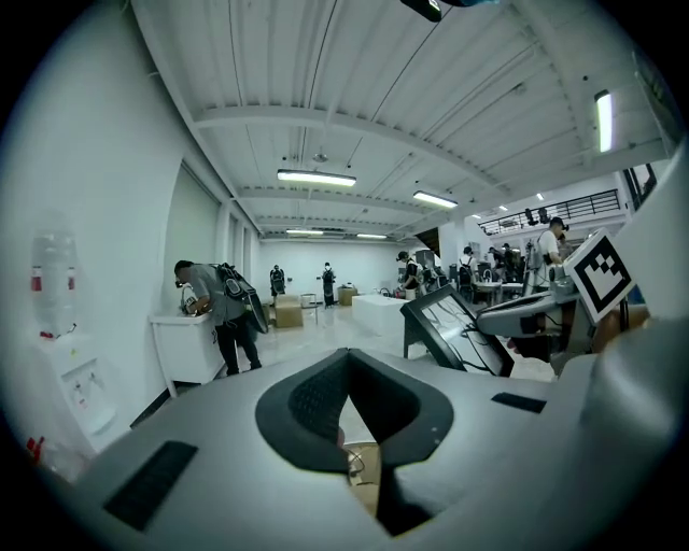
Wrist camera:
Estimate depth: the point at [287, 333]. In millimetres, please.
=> Approximately 3015 millimetres.
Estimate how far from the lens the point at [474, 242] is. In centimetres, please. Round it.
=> 411 centimetres from the camera.
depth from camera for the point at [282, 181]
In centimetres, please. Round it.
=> The depth is 266 centimetres.
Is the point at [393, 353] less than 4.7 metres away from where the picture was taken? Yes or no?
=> yes
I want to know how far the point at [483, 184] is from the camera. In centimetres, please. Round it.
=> Approximately 223 centimetres.
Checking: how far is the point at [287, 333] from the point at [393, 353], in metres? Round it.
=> approx 2.03 metres
